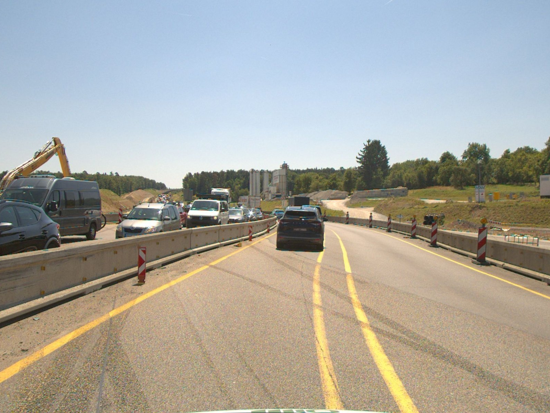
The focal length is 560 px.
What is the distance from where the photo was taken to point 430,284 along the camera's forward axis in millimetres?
11755

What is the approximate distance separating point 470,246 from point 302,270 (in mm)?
10979

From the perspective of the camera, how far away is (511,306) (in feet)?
30.4

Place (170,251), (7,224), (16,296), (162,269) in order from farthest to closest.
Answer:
(170,251), (162,269), (7,224), (16,296)

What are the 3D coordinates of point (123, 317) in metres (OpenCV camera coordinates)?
(-2.04, 1.43, 7.43)

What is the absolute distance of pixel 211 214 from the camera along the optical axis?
3112 centimetres

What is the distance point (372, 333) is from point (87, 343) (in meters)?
3.35

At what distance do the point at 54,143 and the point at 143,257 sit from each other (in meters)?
43.7

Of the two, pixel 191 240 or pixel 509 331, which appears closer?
pixel 509 331

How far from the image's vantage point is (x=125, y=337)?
6.35m

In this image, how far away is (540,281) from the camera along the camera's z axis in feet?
44.5

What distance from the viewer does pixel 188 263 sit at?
14804 mm

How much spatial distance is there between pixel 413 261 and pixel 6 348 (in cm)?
1429

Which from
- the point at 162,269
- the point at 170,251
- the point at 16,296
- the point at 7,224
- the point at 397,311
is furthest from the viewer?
the point at 170,251

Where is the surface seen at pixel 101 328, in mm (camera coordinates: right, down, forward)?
(-2139, 1432, 6828)

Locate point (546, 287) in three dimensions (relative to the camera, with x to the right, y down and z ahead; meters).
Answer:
(5.94, 1.69, 12.25)

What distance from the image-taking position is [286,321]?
7.53m

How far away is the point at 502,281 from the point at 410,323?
6.64 metres

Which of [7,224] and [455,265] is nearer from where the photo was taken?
[7,224]

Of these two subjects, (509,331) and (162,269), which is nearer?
(509,331)

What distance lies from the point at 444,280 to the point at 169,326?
7.84 meters

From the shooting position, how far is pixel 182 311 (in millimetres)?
8067

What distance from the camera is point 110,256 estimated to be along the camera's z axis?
10563mm
